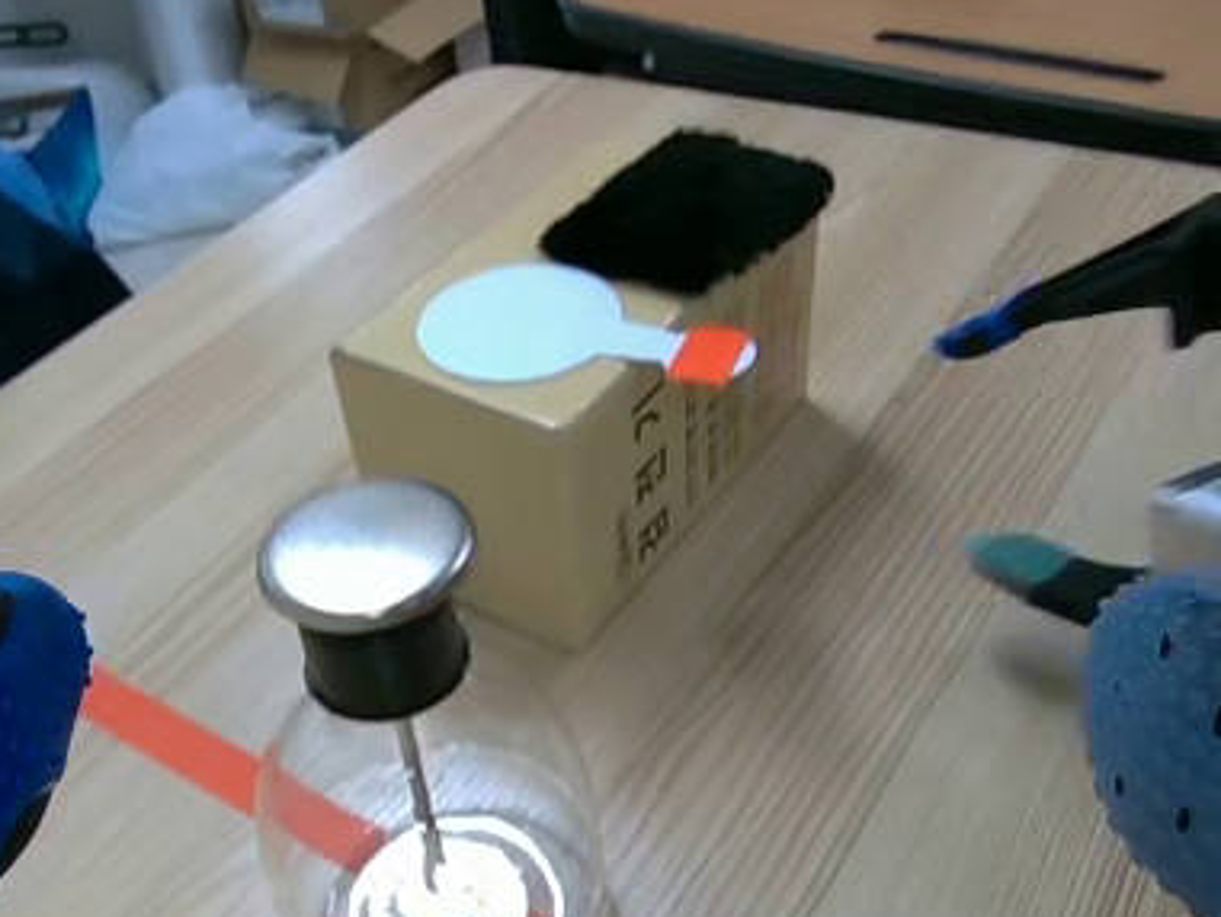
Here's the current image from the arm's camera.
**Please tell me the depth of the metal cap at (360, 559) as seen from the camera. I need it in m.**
0.274 m

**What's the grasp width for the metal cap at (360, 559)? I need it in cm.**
4.7 cm

